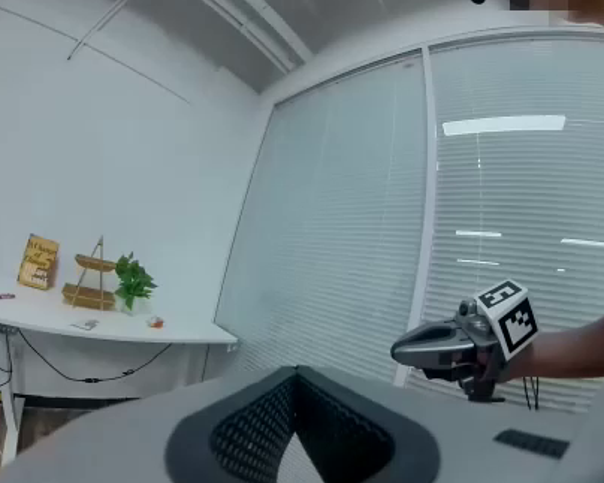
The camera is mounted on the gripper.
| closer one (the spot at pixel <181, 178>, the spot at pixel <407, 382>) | spot at pixel <407, 382> |
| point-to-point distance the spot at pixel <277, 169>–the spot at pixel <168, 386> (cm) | 146 |
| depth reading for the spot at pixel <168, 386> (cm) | 103 |
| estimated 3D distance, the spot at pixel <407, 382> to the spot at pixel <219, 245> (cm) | 132 |
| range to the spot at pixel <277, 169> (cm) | 136 |
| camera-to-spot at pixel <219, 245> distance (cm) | 147 |
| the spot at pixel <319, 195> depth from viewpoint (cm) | 109 |
